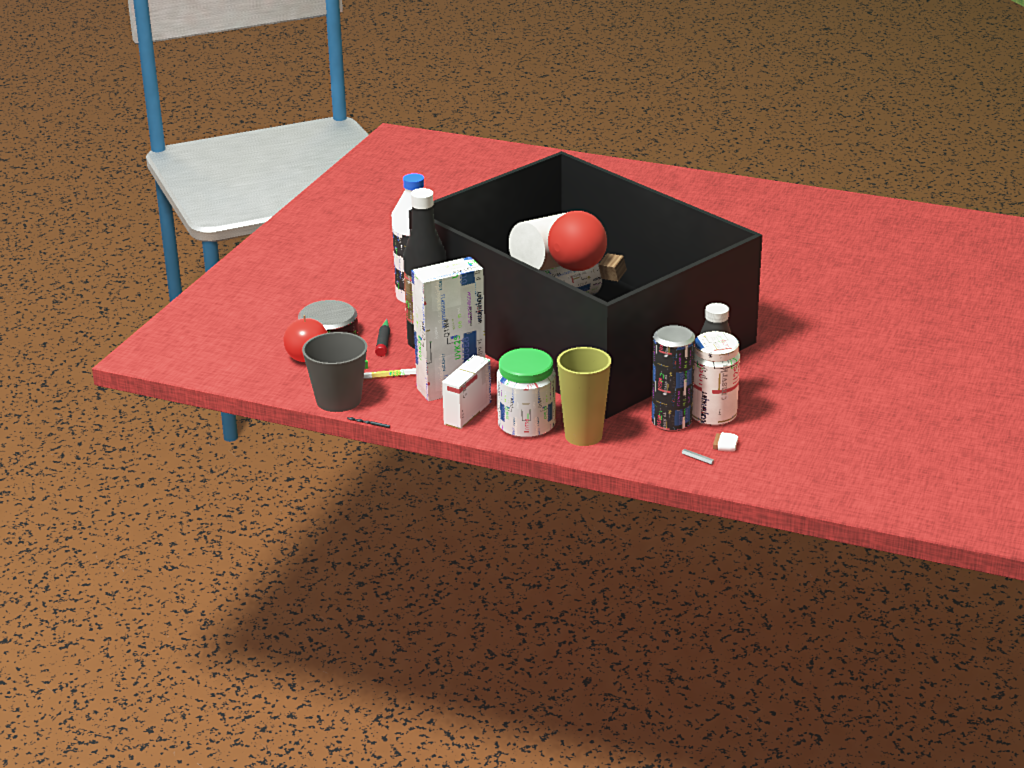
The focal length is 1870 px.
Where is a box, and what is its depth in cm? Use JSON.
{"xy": [466, 392], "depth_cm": 245.1}
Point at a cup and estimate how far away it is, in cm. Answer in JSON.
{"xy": [336, 369], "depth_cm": 246.0}
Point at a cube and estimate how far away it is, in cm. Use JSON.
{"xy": [612, 267], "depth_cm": 271.5}
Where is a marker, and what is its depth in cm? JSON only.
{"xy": [383, 339], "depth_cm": 264.4}
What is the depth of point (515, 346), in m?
2.575
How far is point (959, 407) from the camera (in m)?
2.492
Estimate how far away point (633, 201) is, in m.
2.730
